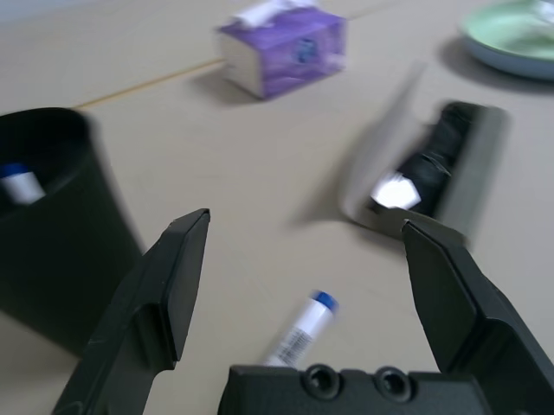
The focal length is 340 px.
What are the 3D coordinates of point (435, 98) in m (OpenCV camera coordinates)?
(0.167, -0.115, 0.355)

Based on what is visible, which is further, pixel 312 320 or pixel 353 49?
pixel 353 49

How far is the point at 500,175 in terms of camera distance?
0.270 metres

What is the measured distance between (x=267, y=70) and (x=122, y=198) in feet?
0.630

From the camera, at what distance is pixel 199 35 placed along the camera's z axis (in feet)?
1.783

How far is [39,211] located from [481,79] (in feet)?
1.395

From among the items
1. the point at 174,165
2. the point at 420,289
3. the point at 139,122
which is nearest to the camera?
the point at 420,289

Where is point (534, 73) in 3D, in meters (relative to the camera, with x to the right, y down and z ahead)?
(0.263, -0.139, 0.345)

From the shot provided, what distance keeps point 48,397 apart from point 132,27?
61.6cm

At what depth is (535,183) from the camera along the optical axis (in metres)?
0.261

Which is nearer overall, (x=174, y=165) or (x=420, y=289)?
(x=420, y=289)

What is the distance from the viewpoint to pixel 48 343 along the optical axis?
8.24 inches

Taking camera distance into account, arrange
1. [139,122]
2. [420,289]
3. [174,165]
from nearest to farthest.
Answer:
[420,289] → [174,165] → [139,122]

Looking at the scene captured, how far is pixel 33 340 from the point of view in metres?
0.211

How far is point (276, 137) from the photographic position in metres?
0.335

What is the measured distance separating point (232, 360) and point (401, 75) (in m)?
0.360

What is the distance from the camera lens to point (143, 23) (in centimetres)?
61.5

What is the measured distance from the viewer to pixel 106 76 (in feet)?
1.553

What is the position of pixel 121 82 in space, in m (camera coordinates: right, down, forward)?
(-0.209, -0.170, 0.456)

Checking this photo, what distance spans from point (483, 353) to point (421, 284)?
0.104ft

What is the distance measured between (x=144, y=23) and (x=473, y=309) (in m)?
0.706

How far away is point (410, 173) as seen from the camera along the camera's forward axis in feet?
0.802
